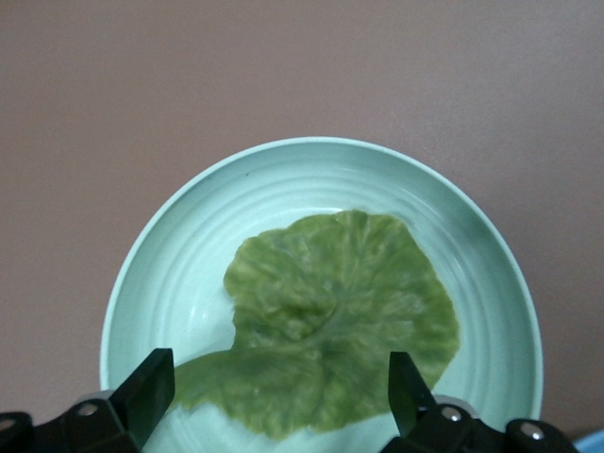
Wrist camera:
Input: The gripper tips — how far from the mint plate at column 189, row 237?
Output: 7.9 cm
Input: Hey, is the hand aimed at the green lettuce at column 341, row 322 to within about 1.9 cm? Yes or no?
Output: no
Input: Forward distance along the gripper's axis, fingertips to the green lettuce at column 341, row 322?
Output: 1.8 cm
